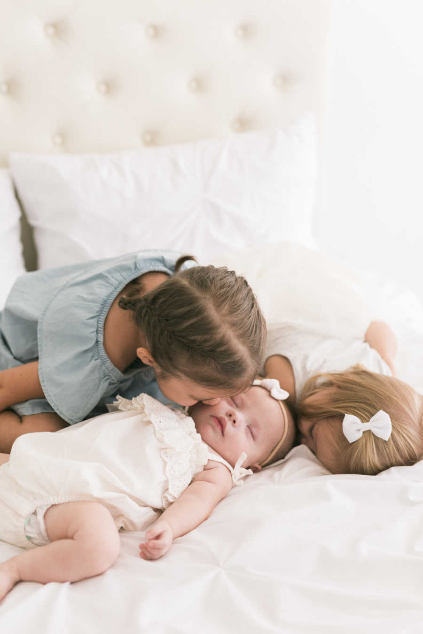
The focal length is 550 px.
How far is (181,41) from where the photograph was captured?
1753 mm

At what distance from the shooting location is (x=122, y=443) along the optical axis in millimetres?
987

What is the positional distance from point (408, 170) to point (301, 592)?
1.88m

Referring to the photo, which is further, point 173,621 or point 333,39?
point 333,39

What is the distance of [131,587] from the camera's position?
2.49 feet

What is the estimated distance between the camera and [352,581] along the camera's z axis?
2.49 ft

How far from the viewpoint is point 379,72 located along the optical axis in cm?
209

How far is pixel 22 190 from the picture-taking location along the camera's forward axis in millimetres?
1609

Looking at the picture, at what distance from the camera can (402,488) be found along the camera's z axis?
952mm

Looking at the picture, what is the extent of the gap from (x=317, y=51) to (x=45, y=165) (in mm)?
996

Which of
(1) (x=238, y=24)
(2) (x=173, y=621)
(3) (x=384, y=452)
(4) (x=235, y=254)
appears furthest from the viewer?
(1) (x=238, y=24)

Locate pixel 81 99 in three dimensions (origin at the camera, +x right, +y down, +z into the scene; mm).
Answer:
(-405, -679, 1707)

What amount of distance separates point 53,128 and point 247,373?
1183 mm

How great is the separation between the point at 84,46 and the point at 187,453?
1305 millimetres

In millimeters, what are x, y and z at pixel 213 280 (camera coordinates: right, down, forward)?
(3, -62, 929)

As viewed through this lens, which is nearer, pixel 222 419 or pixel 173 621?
pixel 173 621

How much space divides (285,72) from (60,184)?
876 mm

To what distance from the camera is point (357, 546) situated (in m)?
0.81

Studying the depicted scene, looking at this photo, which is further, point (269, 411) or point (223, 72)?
point (223, 72)

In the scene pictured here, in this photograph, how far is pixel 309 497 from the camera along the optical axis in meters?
0.94

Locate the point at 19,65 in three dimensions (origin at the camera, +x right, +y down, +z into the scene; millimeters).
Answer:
(-573, -751, 1634)

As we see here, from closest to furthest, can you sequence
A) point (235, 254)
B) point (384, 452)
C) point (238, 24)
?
point (384, 452) → point (235, 254) → point (238, 24)

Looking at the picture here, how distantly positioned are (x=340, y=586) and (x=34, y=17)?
1.67m
